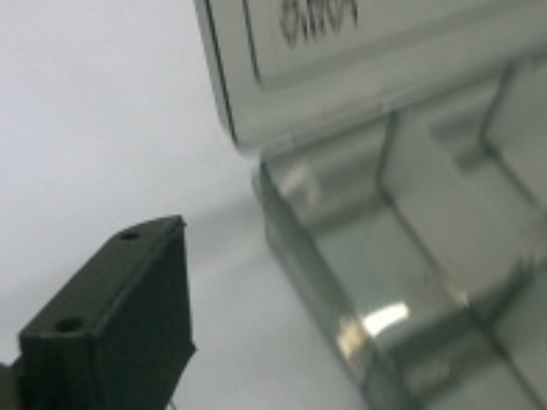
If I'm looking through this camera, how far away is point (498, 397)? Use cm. approx. 17.7 cm
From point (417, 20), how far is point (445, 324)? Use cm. approx. 9.8 cm
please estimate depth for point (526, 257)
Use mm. approx. 156 mm
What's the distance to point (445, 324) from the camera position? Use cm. approx. 16.5 cm
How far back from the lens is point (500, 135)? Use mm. approx. 220 mm
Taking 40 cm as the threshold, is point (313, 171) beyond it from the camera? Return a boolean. false
